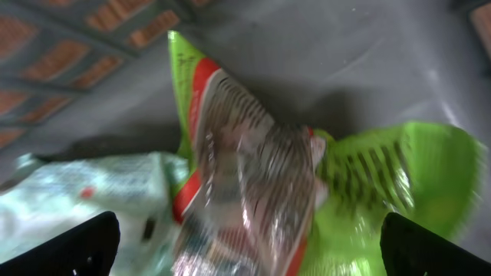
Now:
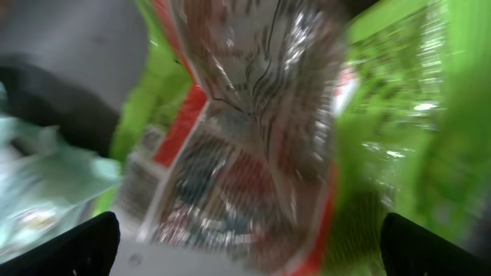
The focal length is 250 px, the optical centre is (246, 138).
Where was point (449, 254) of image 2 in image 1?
on the gripper
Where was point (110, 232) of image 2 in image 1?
on the gripper
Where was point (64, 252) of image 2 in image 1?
on the gripper
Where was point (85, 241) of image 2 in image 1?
on the gripper
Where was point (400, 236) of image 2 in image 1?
on the gripper
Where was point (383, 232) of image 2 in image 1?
on the gripper
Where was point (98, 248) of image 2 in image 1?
on the gripper
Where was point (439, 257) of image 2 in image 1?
on the gripper
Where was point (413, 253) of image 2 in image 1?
on the gripper
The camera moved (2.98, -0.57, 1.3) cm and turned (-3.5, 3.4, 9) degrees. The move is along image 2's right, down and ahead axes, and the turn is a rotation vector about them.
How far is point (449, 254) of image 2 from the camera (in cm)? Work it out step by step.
In image 1: it moves with the camera, so can't triangulate
Estimated depth ≈ 6.3 cm
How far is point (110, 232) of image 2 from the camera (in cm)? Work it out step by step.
In image 1: it moves with the camera, so can't triangulate
Estimated depth ≈ 8.3 cm
